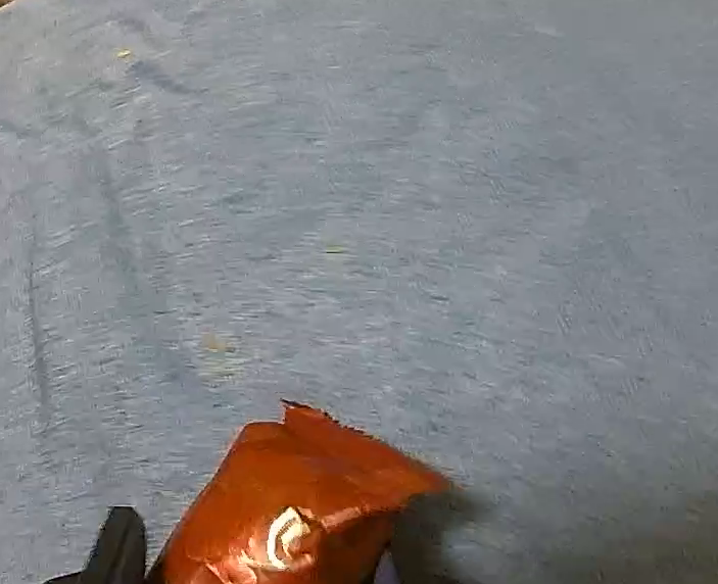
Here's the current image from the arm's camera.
Looking through the camera, point [448, 312] is about 5.9 inches away.
Comparing the red wrapper seen at [272, 565] with point [714, 452], the nearer to the camera is the red wrapper seen at [272, 565].
Relative to the camera, point [20, 145] is deeper than point [287, 255] by 1.5 inches.
The camera is separated from point [150, 492] by 5.7 inches.
In the real scene, the red wrapper seen at [272, 565] and point [287, 255] are separated by 3.4 inches, point to point.
